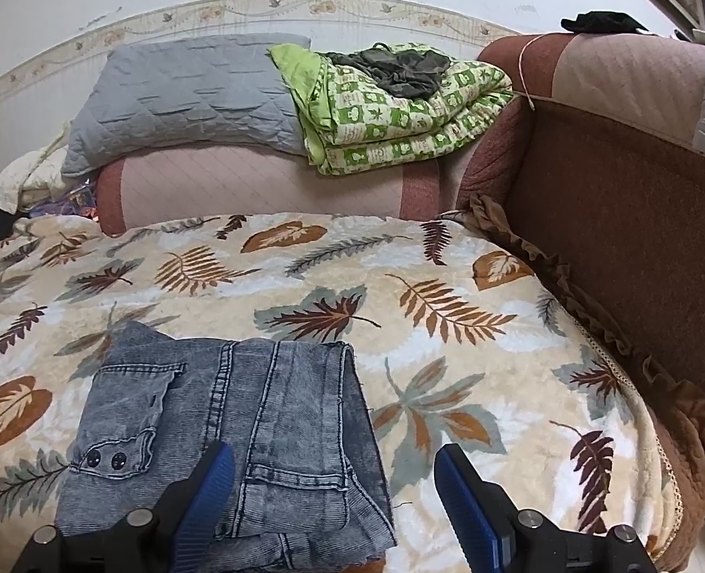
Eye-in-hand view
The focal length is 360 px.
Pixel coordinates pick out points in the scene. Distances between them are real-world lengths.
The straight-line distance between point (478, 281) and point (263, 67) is 64.2 centimeters.
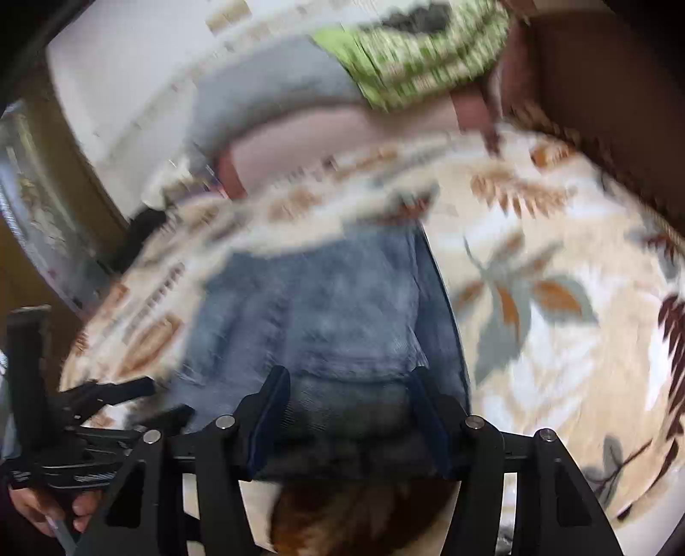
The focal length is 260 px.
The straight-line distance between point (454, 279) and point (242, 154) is 71.7 centimeters.
